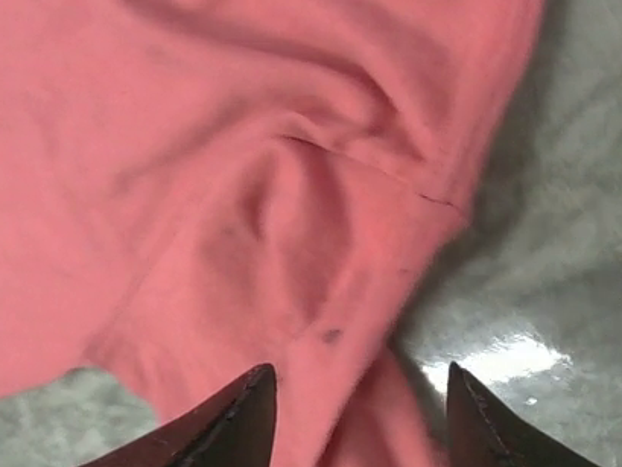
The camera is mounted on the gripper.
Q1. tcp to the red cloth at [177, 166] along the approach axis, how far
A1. The red cloth at [177, 166] is 10.4 centimetres ahead.

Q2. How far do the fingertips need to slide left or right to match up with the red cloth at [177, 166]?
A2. It's 7.3 centimetres left.

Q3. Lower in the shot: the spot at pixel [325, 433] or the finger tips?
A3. The spot at pixel [325, 433] is lower in the shot.

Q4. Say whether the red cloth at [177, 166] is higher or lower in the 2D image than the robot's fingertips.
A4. The red cloth at [177, 166] is higher in the 2D image.

